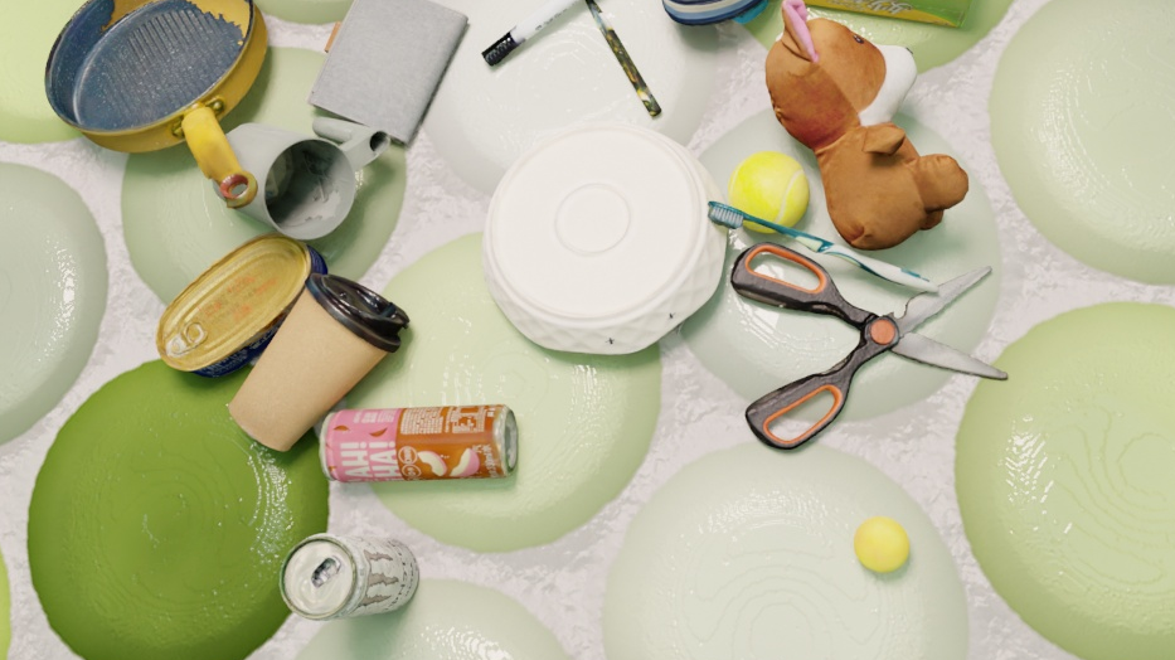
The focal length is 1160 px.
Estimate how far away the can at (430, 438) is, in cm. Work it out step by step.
Opposite edges: (320, 447), (518, 440)
Actual span across the line of sight ≈ 15.6 cm
Span in pixels = √((518 - 320)² + (447 - 440)²) = 198 px
Distance from the camera = focal length · actual span / span in pixels = 1160 · 15.6 / 198 = 91.4 cm
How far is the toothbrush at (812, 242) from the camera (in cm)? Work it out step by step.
Opposite edges: (709, 210), (937, 290)
Actual span across the line of sight ≈ 18.7 cm
Span in pixels = √((937 - 709)² + (290 - 210)²) = 242 px
Distance from the camera = focal length · actual span / span in pixels = 1160 · 18.7 / 242 = 89.6 cm
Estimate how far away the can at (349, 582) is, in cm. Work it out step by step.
Opposite edges: (280, 576), (419, 576)
Actual span across the line of sight ≈ 10.2 cm
Span in pixels = 419 - 280 = 139 px
Distance from the camera = focal length · actual span / span in pixels = 1160 · 10.2 / 139 = 85.1 cm
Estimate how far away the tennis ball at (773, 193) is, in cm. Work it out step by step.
Opposite edges: (727, 187), (810, 187)
Actual span across the line of sight ≈ 6.6 cm
Span in pixels = 810 - 727 = 83 px
Distance from the camera = focal length · actual span / span in pixels = 1160 · 6.6 / 83 = 92.2 cm
